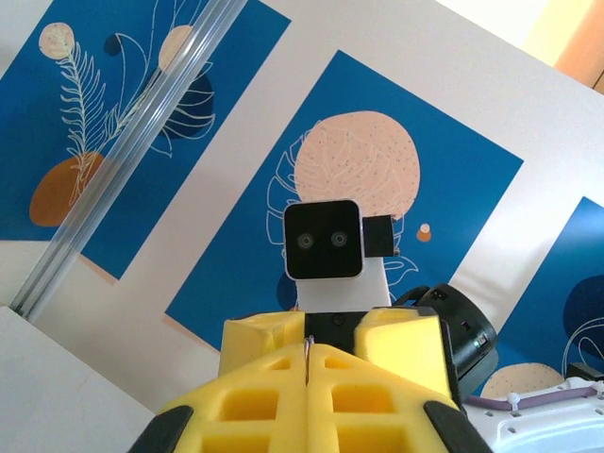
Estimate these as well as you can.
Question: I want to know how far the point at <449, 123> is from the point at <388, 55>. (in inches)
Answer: 7.1

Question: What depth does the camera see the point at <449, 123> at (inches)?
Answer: 27.9

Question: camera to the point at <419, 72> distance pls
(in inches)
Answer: 28.3

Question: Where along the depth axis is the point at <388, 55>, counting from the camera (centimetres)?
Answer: 72.4

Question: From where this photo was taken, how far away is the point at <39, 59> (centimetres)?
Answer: 47.6

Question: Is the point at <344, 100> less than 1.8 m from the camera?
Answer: Yes

